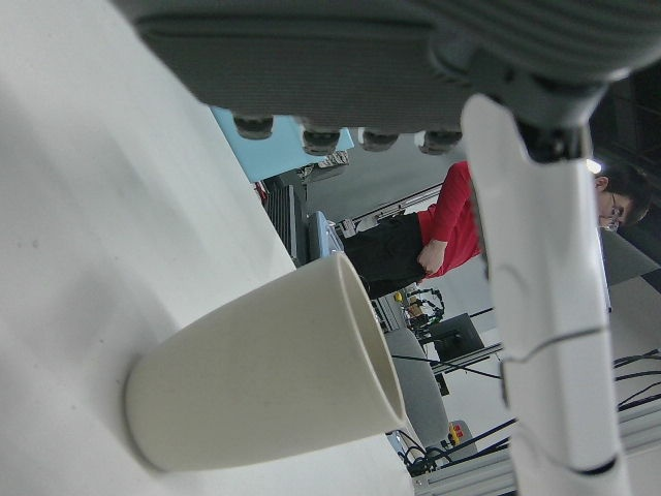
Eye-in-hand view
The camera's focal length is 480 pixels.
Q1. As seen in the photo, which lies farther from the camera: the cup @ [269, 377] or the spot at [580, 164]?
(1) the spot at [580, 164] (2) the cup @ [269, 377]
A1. 2

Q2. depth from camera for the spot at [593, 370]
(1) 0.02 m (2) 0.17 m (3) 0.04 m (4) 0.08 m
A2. 4

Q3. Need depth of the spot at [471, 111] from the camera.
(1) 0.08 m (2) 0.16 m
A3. 1

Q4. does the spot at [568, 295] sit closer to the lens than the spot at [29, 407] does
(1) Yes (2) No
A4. 1

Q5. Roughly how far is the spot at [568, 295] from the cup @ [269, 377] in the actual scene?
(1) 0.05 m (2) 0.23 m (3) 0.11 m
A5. 3

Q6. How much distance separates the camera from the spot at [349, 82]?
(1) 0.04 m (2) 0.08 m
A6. 2

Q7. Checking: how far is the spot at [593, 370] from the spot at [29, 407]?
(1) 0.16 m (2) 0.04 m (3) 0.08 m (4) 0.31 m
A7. 1

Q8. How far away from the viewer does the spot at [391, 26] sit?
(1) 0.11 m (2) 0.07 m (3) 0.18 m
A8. 2

